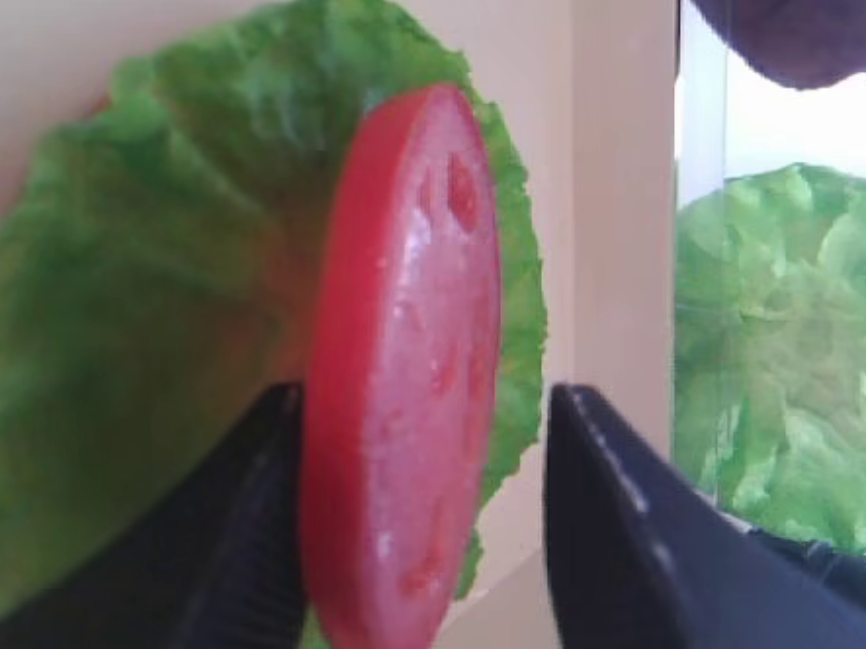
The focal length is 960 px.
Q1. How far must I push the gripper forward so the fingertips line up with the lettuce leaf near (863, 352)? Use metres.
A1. 0.135 metres

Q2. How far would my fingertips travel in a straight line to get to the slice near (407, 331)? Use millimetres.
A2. 21 millimetres

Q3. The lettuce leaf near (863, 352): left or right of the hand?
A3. Right

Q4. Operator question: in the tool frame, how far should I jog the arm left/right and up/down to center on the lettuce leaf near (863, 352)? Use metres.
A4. Right 0.123 metres, down 0.069 metres

